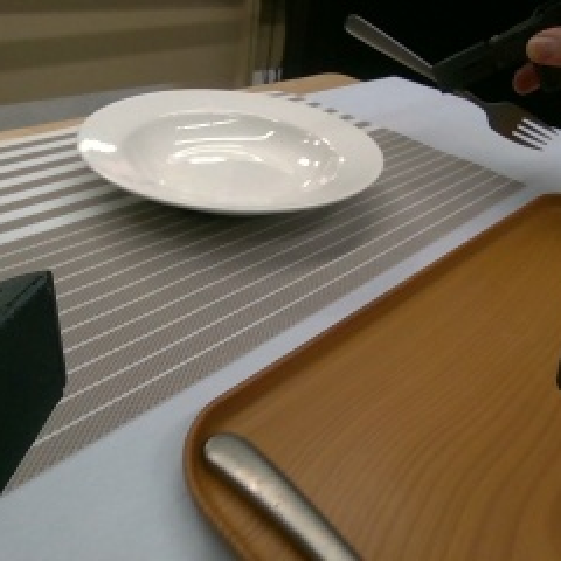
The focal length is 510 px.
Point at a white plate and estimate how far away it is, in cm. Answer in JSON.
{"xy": [213, 150], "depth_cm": 41.0}
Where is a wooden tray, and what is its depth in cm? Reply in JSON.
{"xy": [412, 417], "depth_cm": 21.4}
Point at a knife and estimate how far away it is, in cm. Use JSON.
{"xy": [234, 456], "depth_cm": 18.2}
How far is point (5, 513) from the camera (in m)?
0.170
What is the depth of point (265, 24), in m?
1.940
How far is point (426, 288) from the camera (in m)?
0.289
